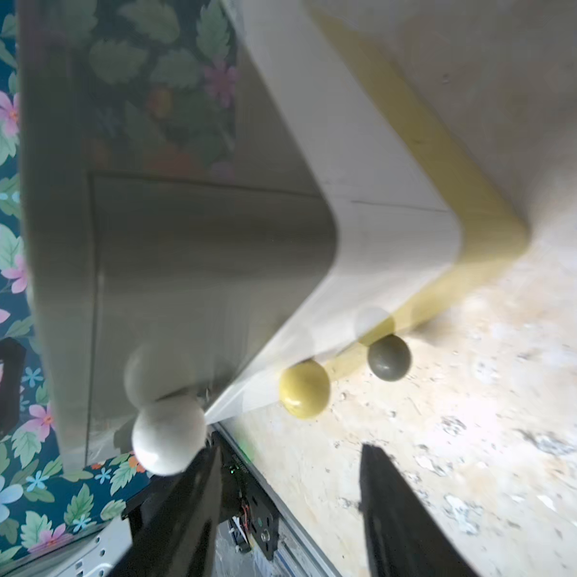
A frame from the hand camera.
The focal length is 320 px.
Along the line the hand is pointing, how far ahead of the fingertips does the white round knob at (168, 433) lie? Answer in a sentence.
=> It's 2.4cm.
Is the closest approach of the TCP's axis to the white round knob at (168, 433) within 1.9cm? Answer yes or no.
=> no
